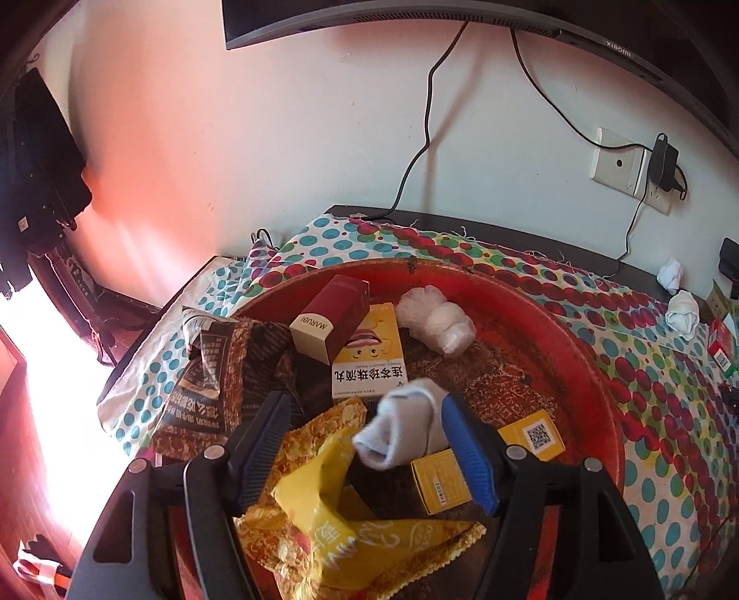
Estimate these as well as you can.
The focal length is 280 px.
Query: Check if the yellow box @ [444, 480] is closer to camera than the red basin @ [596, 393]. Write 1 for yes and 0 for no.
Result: 1
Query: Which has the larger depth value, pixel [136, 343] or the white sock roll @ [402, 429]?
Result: pixel [136, 343]
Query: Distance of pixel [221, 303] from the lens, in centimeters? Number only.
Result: 52.1
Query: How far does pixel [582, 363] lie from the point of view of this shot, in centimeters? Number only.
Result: 17.2
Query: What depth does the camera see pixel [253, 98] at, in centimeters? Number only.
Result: 34.7
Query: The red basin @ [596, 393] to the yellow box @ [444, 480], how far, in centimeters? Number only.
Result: 14.2
